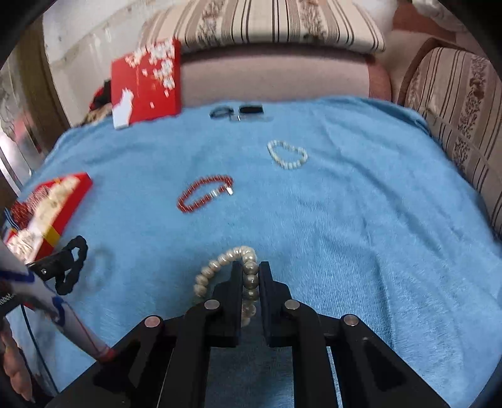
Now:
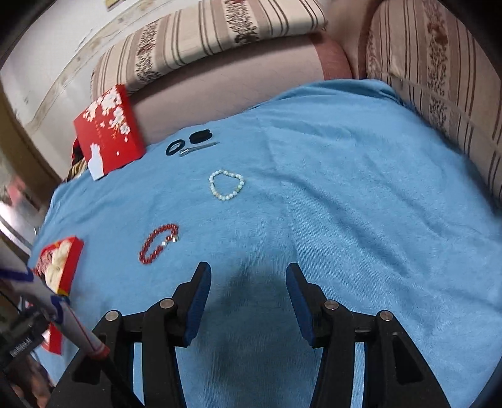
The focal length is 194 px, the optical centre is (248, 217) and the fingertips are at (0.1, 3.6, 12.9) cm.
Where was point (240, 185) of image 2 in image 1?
[304, 157]
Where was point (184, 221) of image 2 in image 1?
[239, 177]
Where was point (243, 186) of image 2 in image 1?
[307, 159]
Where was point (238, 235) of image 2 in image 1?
[305, 201]
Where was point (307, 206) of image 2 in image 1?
[369, 190]
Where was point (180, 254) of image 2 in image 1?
[235, 208]
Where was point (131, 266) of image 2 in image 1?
[164, 212]
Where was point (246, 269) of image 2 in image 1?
[316, 232]
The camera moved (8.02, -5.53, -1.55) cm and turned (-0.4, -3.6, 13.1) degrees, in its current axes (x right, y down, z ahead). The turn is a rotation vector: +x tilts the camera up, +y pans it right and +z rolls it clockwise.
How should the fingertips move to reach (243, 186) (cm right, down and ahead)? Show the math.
In image 1: (307, 159)
Lens distortion: small
Corrected for the turn = (307, 159) rotated by (0.4, 3.6, -13.1) degrees = (305, 143)
Disparity in x = 305 − 243 = 62 px
Pixels from centre = 305 − 248 = 57 px
Depth = (focal length × move right − pixels from centre × move ahead) / disparity = (194 × 8.02 − 57 × (-1.55)) / 62 = (1555.88 − (-88.35)) / 62 = 1644.23 / 62 = 26.5 cm
Right of the camera = (x − centre x) × depth / focal length = (243 − 248) × 26.5 / 194 = -0.7 cm
Down from the camera = (y − centre y) × depth / focal length = (186 − 217) × 26.5 / 194 = -4.2 cm
Offset = (right, down, depth) − fingertips = (-0.7, -4.2, 26.5) − (0.1, 3.6, 12.9) = (-0.8, -7.8, 13.6) cm
Would closing now pinch that exact spot? no
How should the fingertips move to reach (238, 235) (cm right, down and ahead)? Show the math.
In image 1: (305, 201)
Lens distortion: small
Corrected for the turn = (305, 201) rotated by (0.4, 3.6, -13.1) degrees = (313, 185)
Disparity in x = 313 − 238 = 75 px
Pixels from centre = 313 − 248 = 65 px
Depth = (focal length × move right − pixels from centre × move ahead) / disparity = (194 × 8.02 − 65 × (-1.55)) / 75 = (1555.88 − (-100.75)) / 75 = 1656.63 / 75 = 22.1 cm
Right of the camera = (x − centre x) × depth / focal length = (238 − 248) × 22.1 / 194 = -1.1 cm
Down from the camera = (y − centre y) × depth / focal length = (235 − 217) × 22.1 / 194 = 2.1 cm
Offset = (right, down, depth) − fingertips = (-1.1, 2.1, 22.1) − (0.1, 3.6, 12.9) = (-1.2, -1.5, 9.2) cm
Would closing now pinch that exact spot? no
